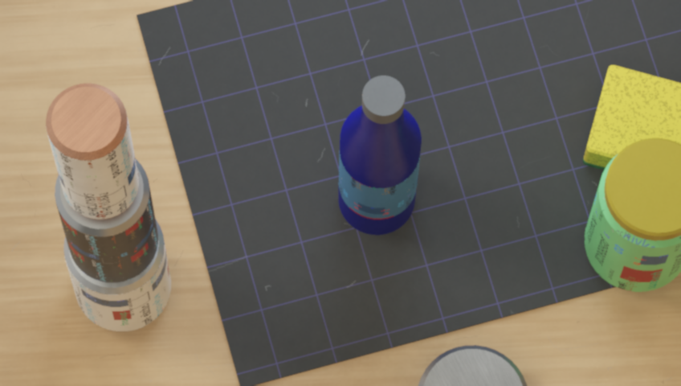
The camera sees point column 200, row 110 at a depth of 7.2 feet.
The straight-line distance between the can near column 93, row 150 and the jar near column 638, row 217 is 1.4 feet.
distance from the bottle near column 379, row 160 to point column 87, row 118 is roughly 0.9 feet
